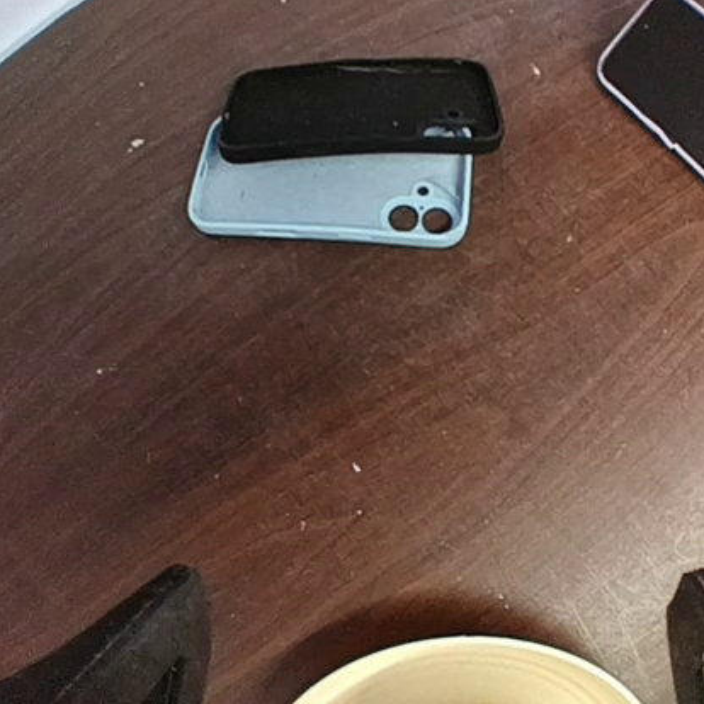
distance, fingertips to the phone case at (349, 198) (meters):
0.240
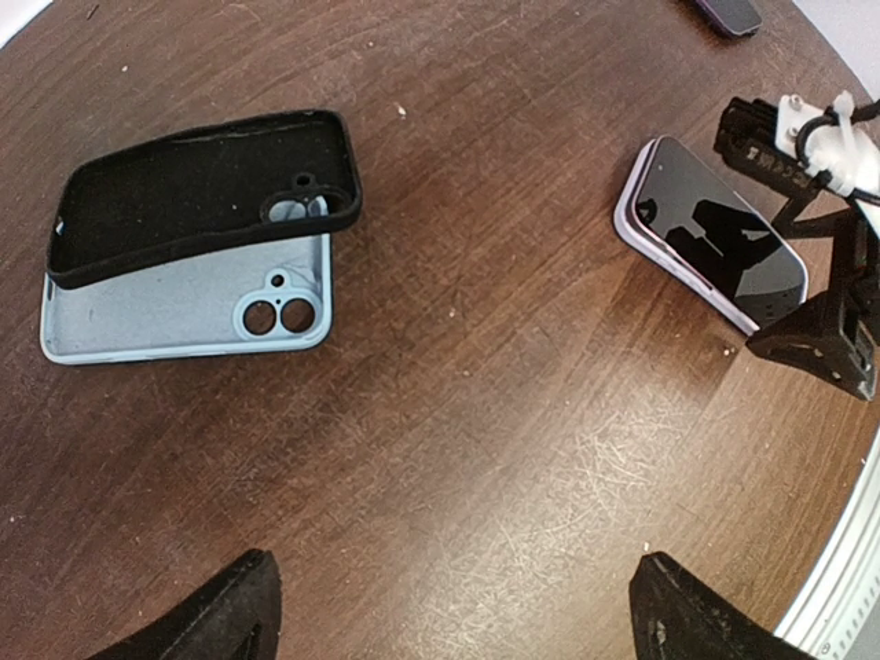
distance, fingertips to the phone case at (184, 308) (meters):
0.171
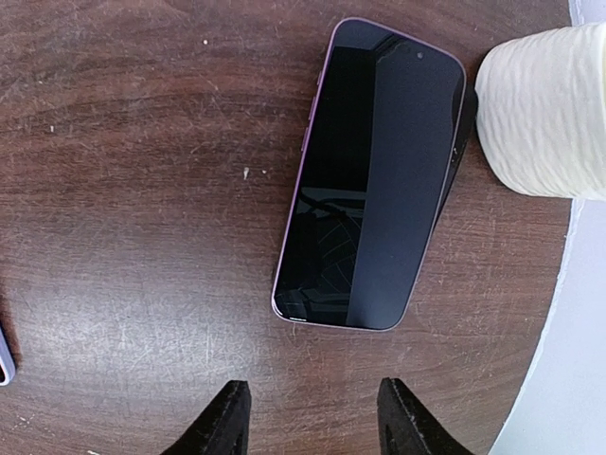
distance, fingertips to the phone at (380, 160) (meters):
0.103
